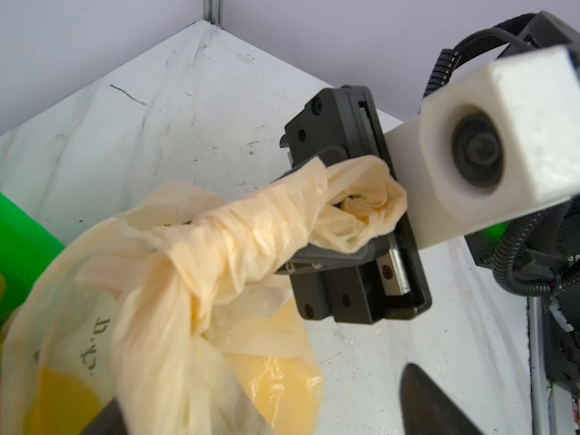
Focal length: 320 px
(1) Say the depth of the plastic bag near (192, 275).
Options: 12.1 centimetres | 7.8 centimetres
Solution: 7.8 centimetres
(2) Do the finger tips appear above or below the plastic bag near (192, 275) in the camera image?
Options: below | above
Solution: below
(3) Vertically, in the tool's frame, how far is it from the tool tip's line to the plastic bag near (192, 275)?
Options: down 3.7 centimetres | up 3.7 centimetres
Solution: up 3.7 centimetres
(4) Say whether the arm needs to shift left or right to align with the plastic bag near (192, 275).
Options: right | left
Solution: left
